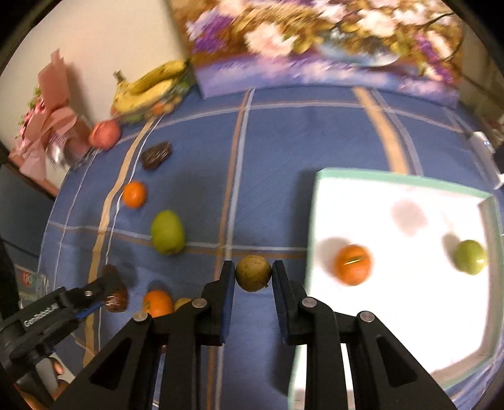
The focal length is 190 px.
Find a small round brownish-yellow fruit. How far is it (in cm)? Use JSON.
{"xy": [254, 273], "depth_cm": 11.2}
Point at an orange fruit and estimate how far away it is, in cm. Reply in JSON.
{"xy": [353, 264], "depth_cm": 13.0}
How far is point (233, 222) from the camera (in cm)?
20.1
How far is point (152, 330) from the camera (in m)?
0.061
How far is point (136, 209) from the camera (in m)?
0.244
